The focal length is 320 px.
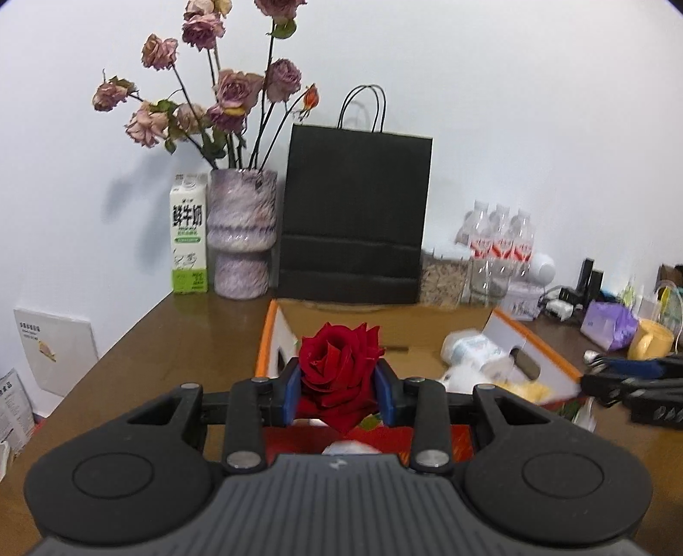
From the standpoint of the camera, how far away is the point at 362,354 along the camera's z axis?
0.138m

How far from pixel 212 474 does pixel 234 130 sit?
494 mm

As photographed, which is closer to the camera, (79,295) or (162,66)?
(162,66)

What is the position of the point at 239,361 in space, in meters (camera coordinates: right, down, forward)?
(-0.132, 0.107, 0.391)

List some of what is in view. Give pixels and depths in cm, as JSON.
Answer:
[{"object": "purple vase", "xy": [242, 238], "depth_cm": 54.1}, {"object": "brown wooden table", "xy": [178, 342], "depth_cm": 41.2}, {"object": "black paper bag", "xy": [354, 213], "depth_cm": 55.6}, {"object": "milk carton", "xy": [189, 238], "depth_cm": 56.3}]

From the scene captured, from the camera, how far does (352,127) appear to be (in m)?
0.612

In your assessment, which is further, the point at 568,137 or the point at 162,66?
the point at 568,137

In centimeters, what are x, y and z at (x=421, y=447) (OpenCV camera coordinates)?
(1.8, 3.8, 6.5)

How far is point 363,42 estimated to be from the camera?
551 mm

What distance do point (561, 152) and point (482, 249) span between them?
0.370 metres

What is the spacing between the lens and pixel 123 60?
0.511 meters

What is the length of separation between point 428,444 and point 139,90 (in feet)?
2.742

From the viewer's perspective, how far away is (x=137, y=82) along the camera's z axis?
538 mm

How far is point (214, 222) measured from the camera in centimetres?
54.1

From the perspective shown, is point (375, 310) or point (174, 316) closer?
point (375, 310)

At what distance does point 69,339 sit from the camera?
27.74 inches

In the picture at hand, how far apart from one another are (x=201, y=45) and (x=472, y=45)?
58.2 cm

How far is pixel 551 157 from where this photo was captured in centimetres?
63.8
